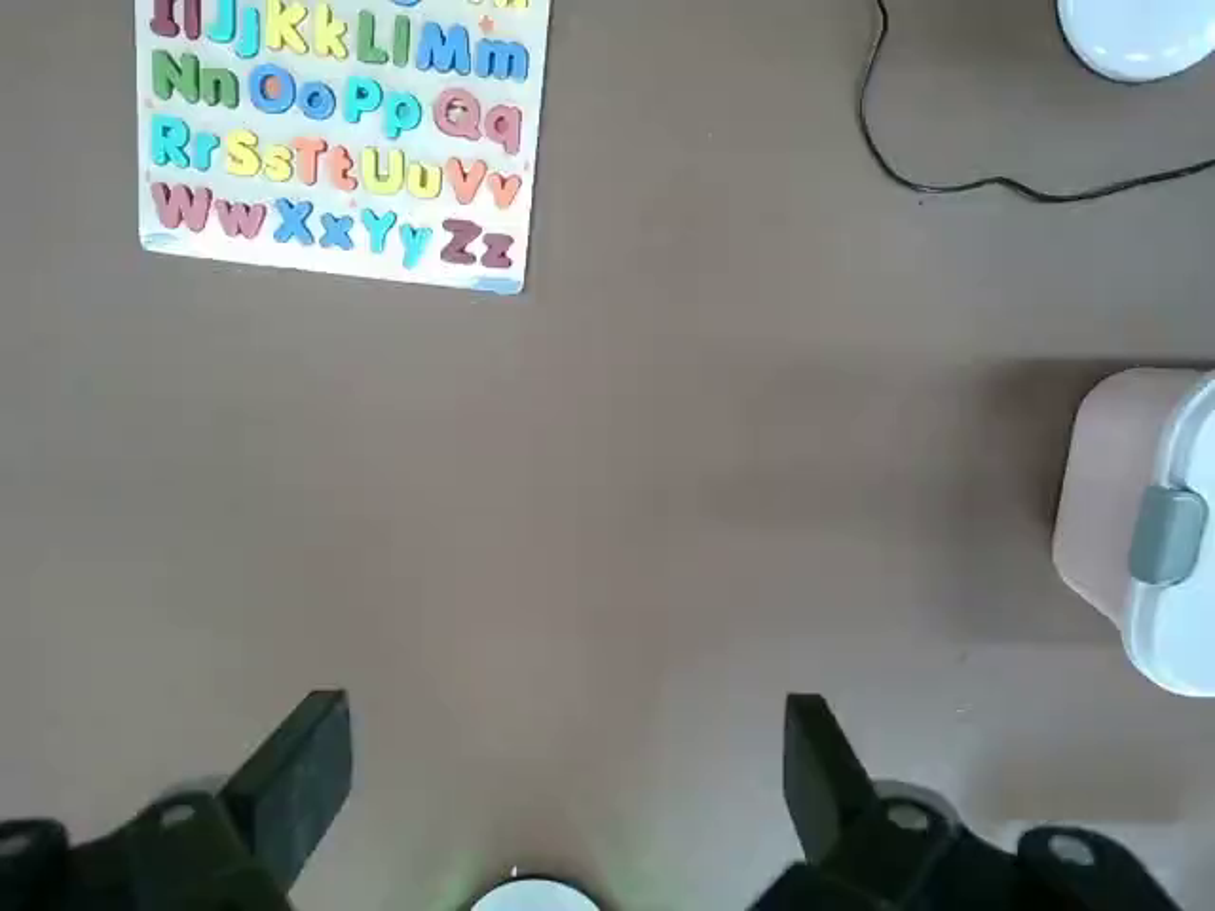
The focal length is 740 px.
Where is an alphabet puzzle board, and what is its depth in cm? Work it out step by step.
Pixel: (348, 137)
Edge pixels: (139, 147), (536, 147)
Size in the image = 536 − 139 = 397 px
Physical size ≈ 30.1 cm
Depth = focal length × physical size / size in the image = 740 × 30.1 / 397 = 56.1 cm
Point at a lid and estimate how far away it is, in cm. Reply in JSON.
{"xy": [1170, 602], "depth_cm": 48.9}
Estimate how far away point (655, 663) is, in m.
0.663
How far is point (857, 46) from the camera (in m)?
0.544
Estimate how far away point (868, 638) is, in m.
0.660
